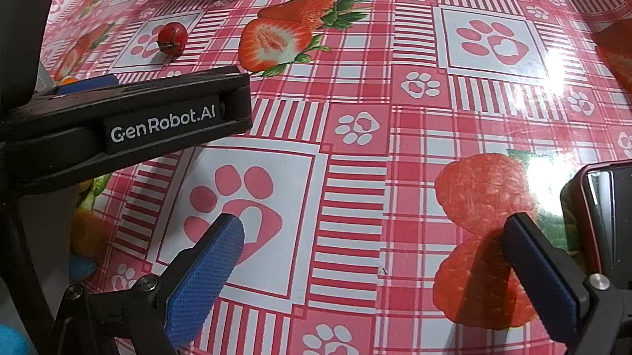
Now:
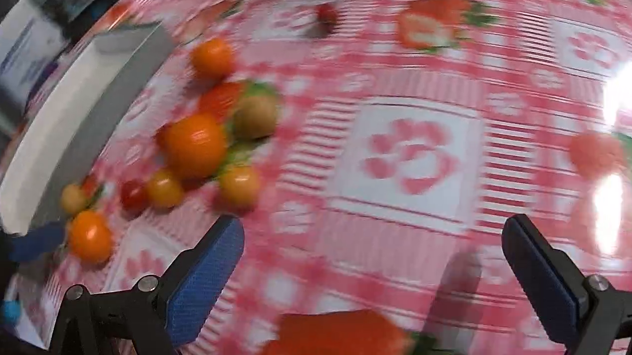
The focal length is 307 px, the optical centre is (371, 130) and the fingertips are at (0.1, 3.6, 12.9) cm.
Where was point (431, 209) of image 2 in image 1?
[253, 282]
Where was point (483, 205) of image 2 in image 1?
[317, 274]
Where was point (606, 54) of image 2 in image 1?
[509, 45]
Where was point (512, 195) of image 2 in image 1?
[353, 258]
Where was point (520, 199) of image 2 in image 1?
[364, 263]
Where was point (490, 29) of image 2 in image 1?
[356, 29]
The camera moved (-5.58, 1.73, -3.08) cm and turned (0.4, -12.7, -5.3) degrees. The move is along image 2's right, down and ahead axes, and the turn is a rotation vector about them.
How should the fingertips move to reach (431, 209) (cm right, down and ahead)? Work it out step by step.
Match in image 1: (253, 282)
Lens distortion: too large to triangulate
Depth by eye ≈ 13.9 cm
Right of the camera = (x - centre x) · depth / focal length = (431 - 371) · 13.9 / 307 = 2.7 cm
Down from the camera = (y - centre y) · depth / focal length = (209 - 130) · 13.9 / 307 = 3.6 cm
From the fingertips = (right, down, depth) - fingertips = (2.7, 3.6, 13.9) - (0.1, 3.6, 12.9) = (2.6, 0.0, 1.0) cm
Between the fingers? maybe
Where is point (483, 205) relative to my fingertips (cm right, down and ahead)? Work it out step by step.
Match in image 1: (317, 274)
Lens distortion: too large to triangulate
Depth by eye ≈ 13.6 cm
Right of the camera ≈ 5.3 cm
Down from the camera ≈ 3.6 cm
From the fingertips = (right, down, depth) - fingertips = (5.3, 3.6, 13.6) - (0.1, 3.6, 12.9) = (5.2, 0.0, 0.7) cm
Between the fingers? no
